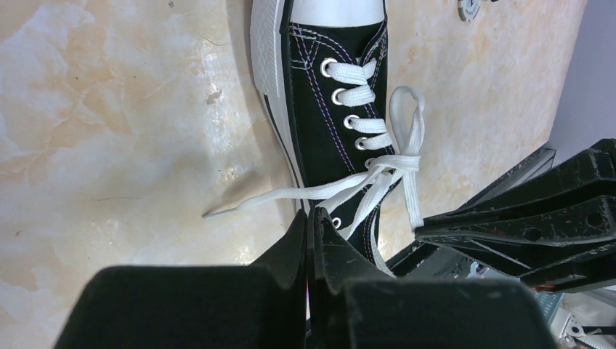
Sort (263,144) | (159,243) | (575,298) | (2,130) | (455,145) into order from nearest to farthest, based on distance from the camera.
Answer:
1. (2,130)
2. (159,243)
3. (263,144)
4. (455,145)
5. (575,298)

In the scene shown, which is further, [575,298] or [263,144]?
[575,298]

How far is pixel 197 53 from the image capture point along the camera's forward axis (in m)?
0.152

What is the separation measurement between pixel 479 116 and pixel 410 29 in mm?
193

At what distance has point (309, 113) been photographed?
0.544 feet

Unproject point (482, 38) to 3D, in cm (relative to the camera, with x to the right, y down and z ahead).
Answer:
(18.3, -14.7, 33.5)

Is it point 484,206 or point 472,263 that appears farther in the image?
point 472,263

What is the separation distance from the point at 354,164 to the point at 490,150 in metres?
0.348

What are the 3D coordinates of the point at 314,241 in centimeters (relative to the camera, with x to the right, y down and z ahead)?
(0.1, 2.2, 10.1)

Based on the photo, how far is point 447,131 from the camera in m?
0.342

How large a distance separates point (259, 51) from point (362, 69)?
54 millimetres

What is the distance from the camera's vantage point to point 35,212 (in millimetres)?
128

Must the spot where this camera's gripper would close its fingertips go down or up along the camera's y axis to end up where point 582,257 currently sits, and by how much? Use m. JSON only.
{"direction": "down", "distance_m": 0.030}

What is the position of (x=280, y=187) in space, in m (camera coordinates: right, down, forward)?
(-0.022, 0.009, 0.211)

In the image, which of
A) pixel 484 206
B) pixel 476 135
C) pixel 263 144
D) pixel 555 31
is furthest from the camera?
pixel 555 31

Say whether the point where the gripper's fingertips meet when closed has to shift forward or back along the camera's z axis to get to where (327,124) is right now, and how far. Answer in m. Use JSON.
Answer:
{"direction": "forward", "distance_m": 0.022}

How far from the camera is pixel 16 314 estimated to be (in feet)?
0.441

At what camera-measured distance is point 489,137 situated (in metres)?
0.431

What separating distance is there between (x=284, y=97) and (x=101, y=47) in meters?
0.080

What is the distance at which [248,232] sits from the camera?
0.204 m

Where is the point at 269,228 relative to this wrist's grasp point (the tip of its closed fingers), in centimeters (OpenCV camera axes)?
(-3.0, 1.8, 6.6)

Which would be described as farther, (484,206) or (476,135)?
(476,135)

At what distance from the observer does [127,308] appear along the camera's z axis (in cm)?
3.1

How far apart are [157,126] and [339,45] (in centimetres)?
9.6

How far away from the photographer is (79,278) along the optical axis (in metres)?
0.146

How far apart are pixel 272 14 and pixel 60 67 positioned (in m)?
0.089

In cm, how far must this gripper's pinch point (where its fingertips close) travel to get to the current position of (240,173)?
6.1
